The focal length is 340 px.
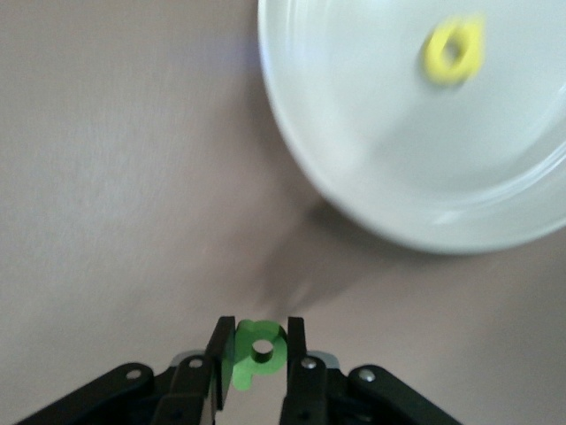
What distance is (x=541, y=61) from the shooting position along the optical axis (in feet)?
0.532

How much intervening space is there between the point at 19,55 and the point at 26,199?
0.220 feet

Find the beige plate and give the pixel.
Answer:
[379,169]

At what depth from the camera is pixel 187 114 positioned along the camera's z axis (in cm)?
16.4

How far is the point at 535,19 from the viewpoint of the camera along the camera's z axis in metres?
0.157

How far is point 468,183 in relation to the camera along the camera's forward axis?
173 mm

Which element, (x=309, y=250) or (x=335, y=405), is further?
(x=309, y=250)

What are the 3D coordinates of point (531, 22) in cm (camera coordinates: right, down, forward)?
(11.4, -8.9, 15.8)

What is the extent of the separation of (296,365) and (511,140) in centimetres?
15.1

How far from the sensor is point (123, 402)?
10.0cm

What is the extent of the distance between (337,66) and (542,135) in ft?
0.363

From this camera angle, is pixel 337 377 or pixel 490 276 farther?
pixel 490 276

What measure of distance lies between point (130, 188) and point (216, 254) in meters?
0.055

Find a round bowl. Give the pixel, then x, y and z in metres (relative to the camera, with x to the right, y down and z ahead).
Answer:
(453, 50), at (0.078, -0.076, 0.157)

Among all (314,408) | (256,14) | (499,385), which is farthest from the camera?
(499,385)

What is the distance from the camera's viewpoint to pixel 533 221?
168mm

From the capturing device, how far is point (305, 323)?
197mm

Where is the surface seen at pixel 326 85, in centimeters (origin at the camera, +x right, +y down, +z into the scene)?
(1.9, -5.8, 15.4)

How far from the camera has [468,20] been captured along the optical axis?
0.511ft
